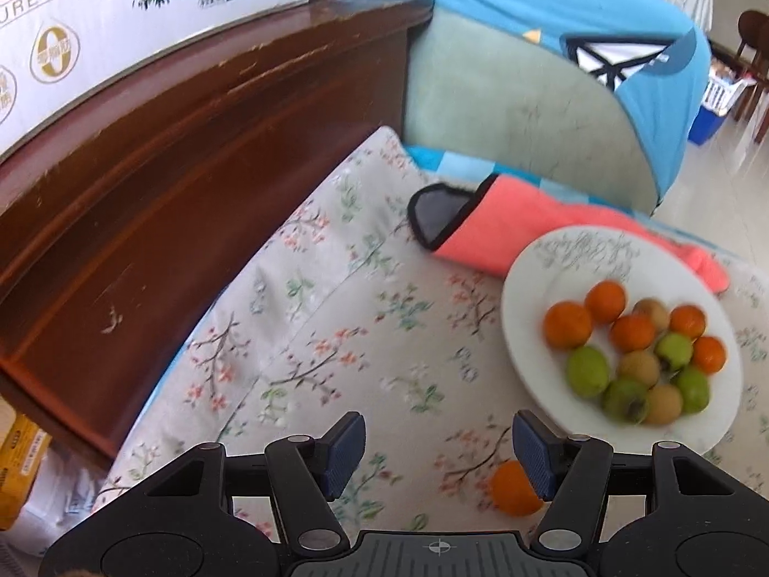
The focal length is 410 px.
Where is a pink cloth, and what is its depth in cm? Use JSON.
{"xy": [515, 212], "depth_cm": 32.4}
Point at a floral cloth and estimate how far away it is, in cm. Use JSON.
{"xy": [341, 316], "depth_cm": 28.2}
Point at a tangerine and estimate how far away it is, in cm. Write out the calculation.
Position in the image: (567, 324)
Opposite edges: (567, 301), (567, 349)
Size in the image = 349 - 301 = 48 px
Real size ≈ 3.1 cm
Depth = focal length × real size / size in the image = 410 × 3.1 / 48 = 26.5 cm
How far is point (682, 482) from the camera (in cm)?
7.9
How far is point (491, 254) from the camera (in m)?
0.304
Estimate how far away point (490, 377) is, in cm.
26.2
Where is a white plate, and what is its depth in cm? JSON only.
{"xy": [567, 262], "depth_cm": 31.1}
